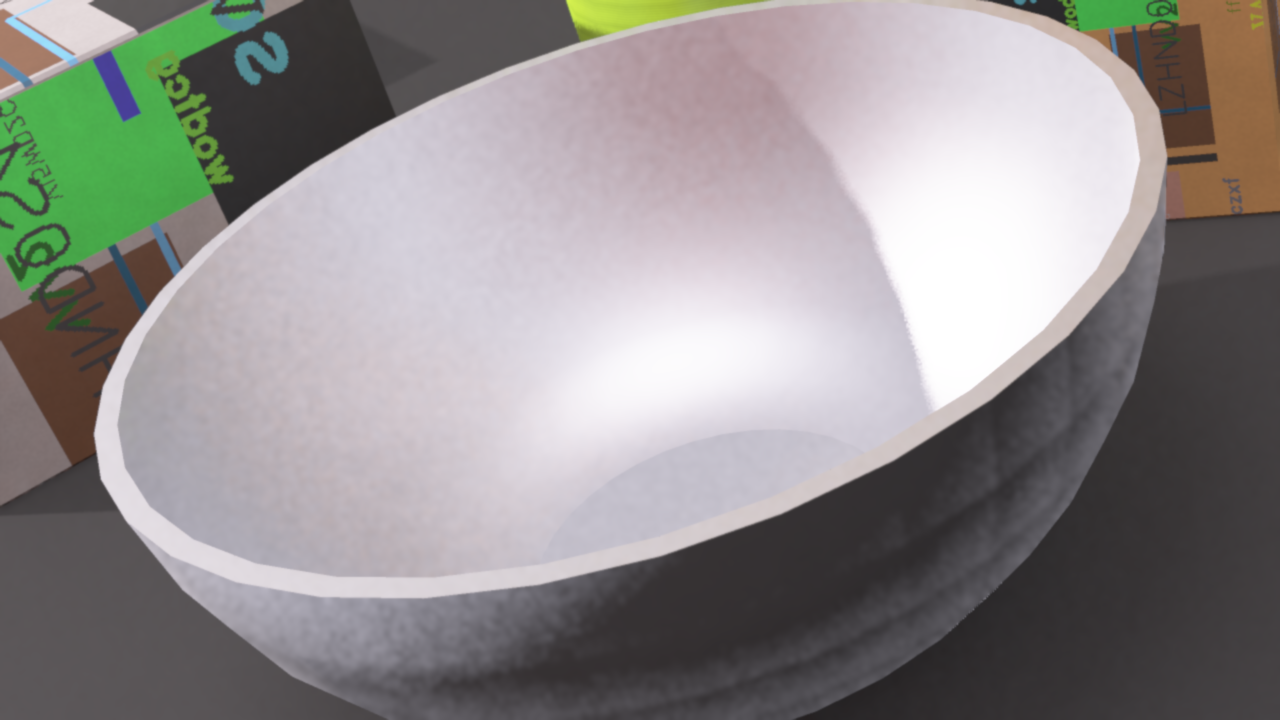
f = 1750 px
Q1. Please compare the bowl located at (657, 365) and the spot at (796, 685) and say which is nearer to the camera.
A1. The spot at (796, 685)

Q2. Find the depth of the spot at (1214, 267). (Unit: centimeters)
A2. About 27.9 cm

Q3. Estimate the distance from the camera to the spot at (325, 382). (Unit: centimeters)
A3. About 26.6 cm

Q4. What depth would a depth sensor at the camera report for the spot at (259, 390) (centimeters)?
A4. About 25.6 cm

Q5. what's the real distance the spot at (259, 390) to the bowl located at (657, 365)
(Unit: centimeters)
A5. About 6.5 cm

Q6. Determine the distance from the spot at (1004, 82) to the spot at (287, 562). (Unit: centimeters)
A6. About 12.0 cm

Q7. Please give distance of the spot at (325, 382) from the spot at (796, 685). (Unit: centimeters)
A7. About 10.7 cm

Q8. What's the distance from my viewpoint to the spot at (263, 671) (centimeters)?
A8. About 26.3 cm

